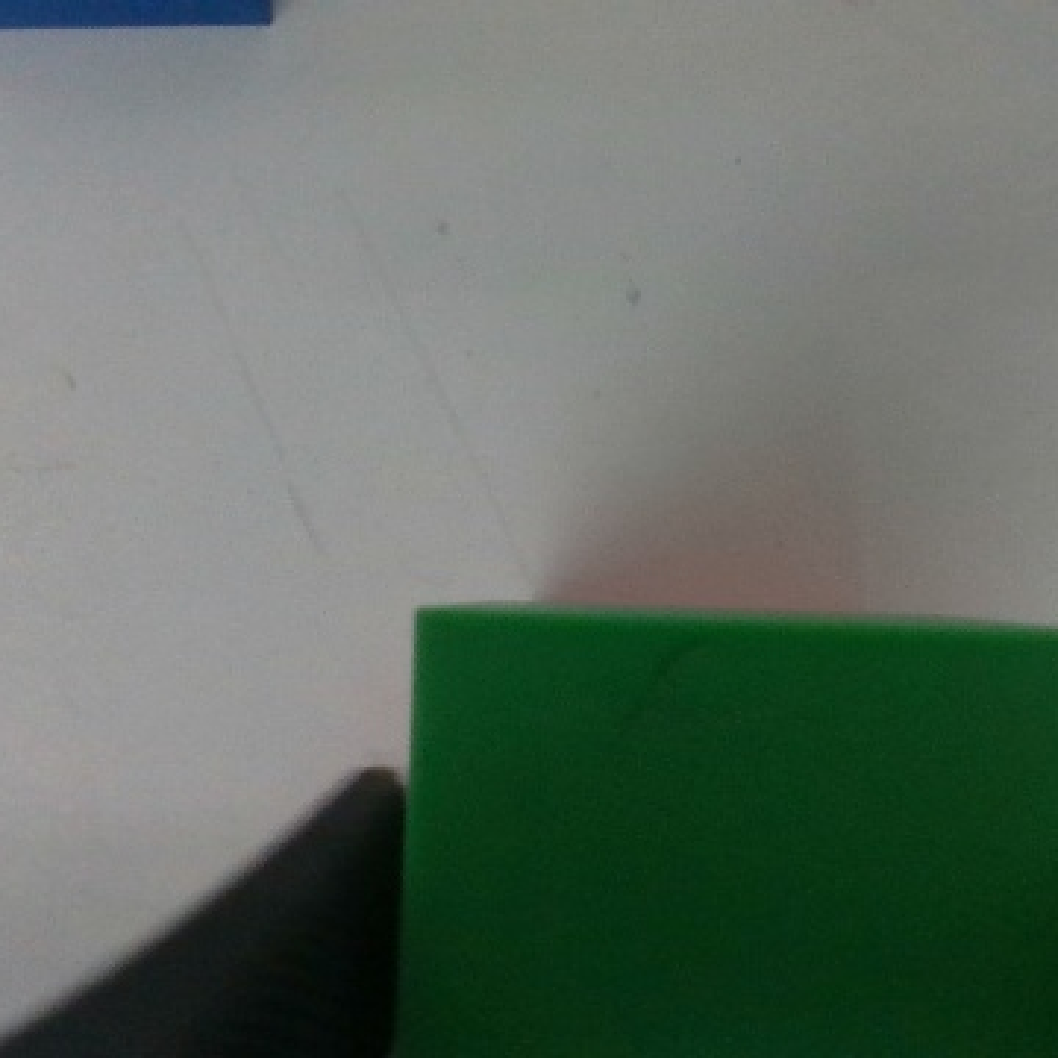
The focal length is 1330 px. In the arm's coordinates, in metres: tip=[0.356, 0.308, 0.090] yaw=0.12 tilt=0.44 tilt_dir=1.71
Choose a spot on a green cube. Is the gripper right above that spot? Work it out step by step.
Green cube: at (753, 839)
Where the gripper would land: (721, 880)
Error right in the image ≈ 0.001 m
Error up in the image ≈ 0.007 m
Image right, in the arm's axes = (cos(yaw), sin(yaw)) = (cos(0.12), sin(0.12)) = (0.993, 0.120)
Image up, in the arm's axes = (-sin(yaw), cos(yaw)) = (-0.120, 0.993)
Move = error right * image right + error up * image up = 0.001 * (0.993, 0.120) + 0.007 * (-0.120, 0.993) = (0.000, 0.007) m
New position = tip + move = (0.356, 0.308) + (0.000, 0.007) = (0.356, 0.315) m
Distance to move = sqrt(0.000^2 + 0.007^2) = 0.007 m
Lined up (within 0.02 m)? 0.007 < 0.02, so yes
